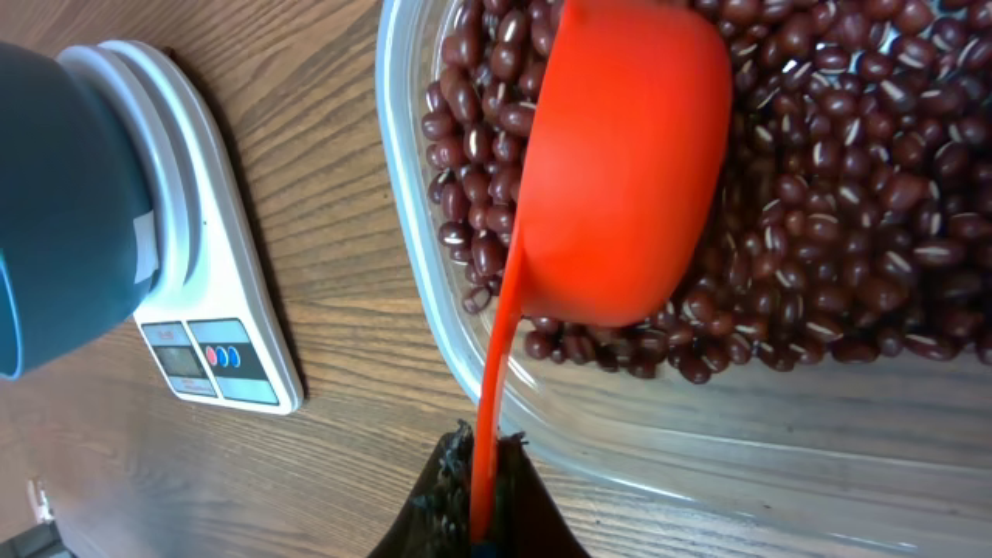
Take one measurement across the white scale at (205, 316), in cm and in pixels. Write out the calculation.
Actual size ≈ 21.3 cm
Opposite edges: (118, 40), (235, 406)
Apparent size = √((235 − 118)² + (406 − 40)²) = 384 px
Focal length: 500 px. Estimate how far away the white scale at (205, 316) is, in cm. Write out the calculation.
Distance = focal length × actual size ÷ apparent size = 500 × 21.3 ÷ 384 = 27.7 cm
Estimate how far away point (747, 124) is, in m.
0.114
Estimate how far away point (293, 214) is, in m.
0.253
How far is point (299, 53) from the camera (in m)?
0.221
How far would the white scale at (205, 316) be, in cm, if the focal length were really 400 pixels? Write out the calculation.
Distance = focal length × actual size ÷ apparent size = 400 × 21.3 ÷ 384 = 22.2 cm
